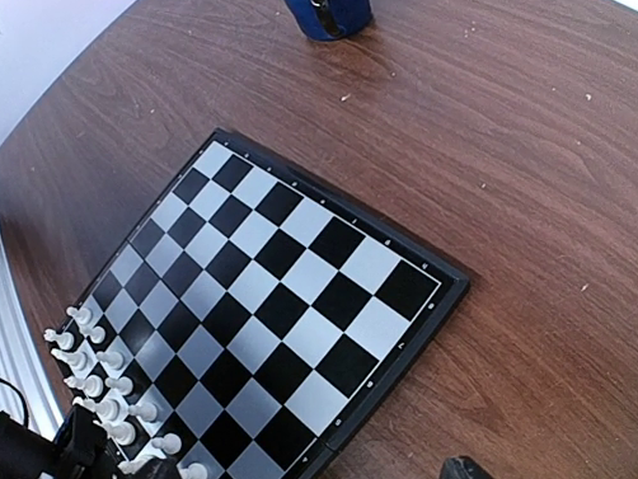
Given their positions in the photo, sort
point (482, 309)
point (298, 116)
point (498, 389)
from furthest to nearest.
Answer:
point (298, 116) → point (482, 309) → point (498, 389)

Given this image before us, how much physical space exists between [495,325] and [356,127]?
0.676 ft

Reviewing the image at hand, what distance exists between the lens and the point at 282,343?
0.957 ft

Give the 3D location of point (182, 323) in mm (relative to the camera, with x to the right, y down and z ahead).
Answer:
(-108, 66, 326)

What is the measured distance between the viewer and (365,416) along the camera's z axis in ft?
0.833

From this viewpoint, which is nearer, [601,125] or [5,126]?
[601,125]

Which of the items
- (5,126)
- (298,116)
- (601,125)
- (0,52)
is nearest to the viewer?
(601,125)

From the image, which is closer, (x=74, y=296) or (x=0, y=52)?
(x=74, y=296)

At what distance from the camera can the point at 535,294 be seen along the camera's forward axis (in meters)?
0.265

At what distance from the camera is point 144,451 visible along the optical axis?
0.288 meters

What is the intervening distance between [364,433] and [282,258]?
13.9cm

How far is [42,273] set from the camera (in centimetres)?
44.3

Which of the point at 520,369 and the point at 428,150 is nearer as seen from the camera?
the point at 520,369

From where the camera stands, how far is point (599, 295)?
0.248 meters

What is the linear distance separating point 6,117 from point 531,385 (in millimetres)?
943

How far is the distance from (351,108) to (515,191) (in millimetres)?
167

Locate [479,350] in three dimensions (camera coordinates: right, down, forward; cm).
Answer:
(10.5, 7.1, 26.3)

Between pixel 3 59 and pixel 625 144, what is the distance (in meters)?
0.943

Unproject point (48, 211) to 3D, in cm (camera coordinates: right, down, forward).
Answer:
(-35.4, -4.0, 49.0)

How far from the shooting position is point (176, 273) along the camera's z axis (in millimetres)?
349

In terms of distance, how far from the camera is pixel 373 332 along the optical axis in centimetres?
27.6

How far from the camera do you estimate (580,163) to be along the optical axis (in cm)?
29.0

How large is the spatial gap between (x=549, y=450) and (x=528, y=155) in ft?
0.706
